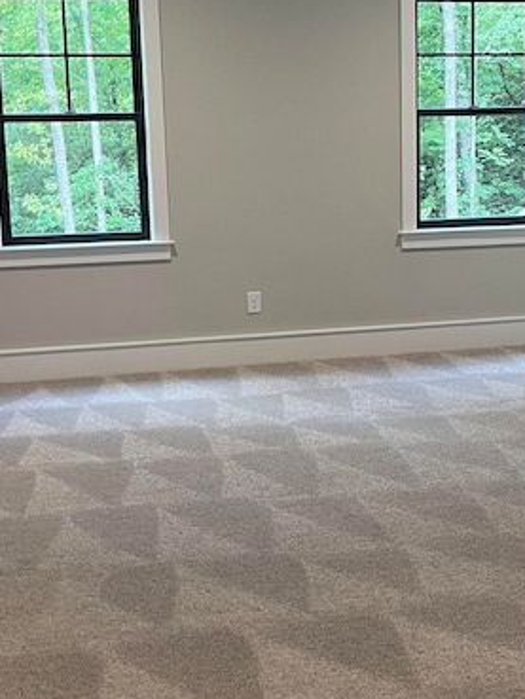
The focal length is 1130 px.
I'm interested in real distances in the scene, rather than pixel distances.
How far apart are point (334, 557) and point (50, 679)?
1.11 m

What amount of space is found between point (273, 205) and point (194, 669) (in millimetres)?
4087

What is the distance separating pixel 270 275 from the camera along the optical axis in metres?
6.86

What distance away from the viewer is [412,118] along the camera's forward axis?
6.83 metres

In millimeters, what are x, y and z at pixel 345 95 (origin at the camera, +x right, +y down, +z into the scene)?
(503, -1522, 6752)

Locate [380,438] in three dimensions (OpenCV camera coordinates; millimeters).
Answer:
(546, 412, 5205)

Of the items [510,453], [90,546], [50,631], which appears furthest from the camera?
[510,453]

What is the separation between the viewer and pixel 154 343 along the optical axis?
268 inches

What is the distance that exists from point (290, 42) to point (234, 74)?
39 centimetres

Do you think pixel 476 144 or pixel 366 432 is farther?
pixel 476 144

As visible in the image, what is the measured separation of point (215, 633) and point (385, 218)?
408 cm

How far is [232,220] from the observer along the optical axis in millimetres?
6758

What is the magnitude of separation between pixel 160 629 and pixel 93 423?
2452 mm

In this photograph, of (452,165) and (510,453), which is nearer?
(510,453)

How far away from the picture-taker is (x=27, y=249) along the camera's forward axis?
6.58 meters

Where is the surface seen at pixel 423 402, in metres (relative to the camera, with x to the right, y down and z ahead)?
(0.84, 0.28, 5.82)

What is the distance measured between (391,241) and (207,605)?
3883 mm

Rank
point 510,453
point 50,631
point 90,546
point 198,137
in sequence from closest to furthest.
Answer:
point 50,631 < point 90,546 < point 510,453 < point 198,137

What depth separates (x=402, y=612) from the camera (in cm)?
337

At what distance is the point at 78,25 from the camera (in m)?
6.53

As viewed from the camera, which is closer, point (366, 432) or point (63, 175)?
point (366, 432)

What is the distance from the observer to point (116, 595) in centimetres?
360

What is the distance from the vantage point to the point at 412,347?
710cm
